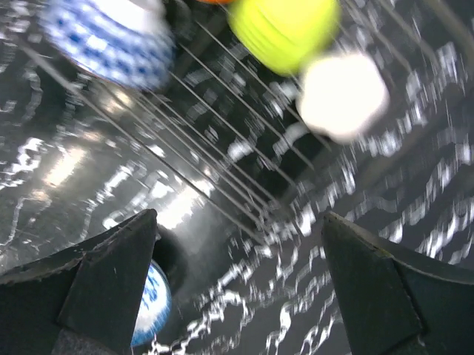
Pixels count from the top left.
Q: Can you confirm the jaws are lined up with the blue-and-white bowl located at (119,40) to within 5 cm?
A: no
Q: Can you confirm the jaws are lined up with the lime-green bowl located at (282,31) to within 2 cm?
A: no
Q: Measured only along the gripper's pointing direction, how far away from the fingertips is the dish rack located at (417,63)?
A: 26.0 cm
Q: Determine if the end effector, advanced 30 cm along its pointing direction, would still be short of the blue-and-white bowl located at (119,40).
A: no
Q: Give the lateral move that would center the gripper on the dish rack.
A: right: 22.4 cm
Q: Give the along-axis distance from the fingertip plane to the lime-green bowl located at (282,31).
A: 20.8 cm
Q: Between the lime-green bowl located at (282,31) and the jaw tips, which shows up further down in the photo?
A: the jaw tips
